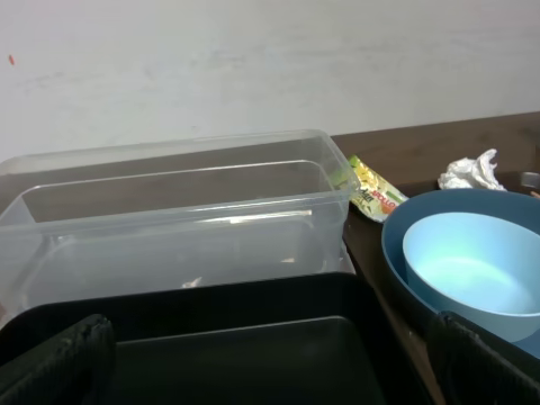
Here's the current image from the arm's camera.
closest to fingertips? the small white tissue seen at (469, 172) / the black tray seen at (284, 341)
black tray

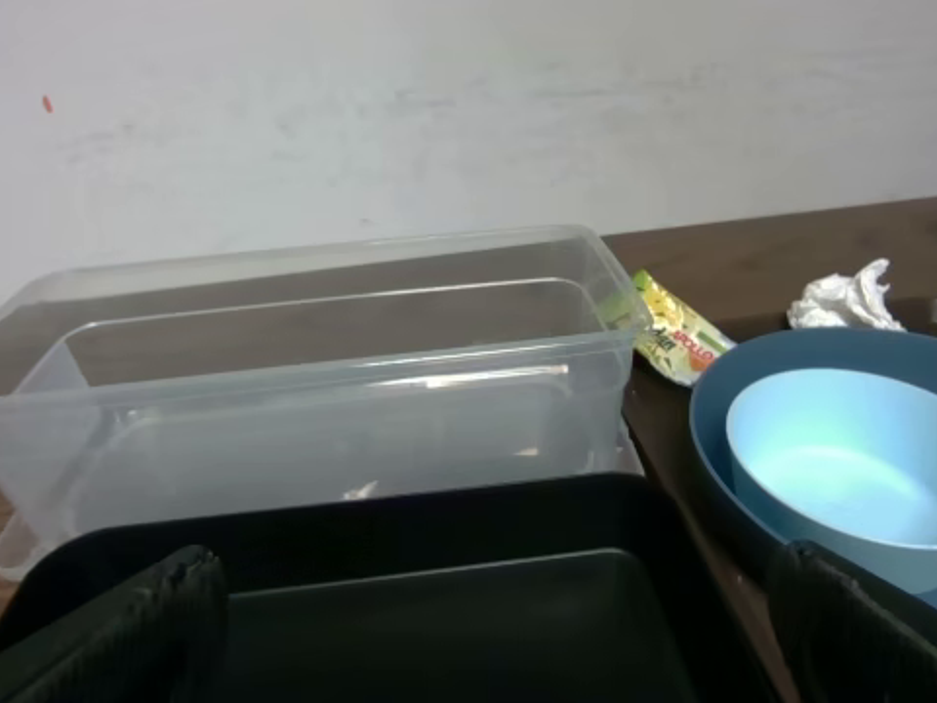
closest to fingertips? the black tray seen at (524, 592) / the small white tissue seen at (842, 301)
black tray

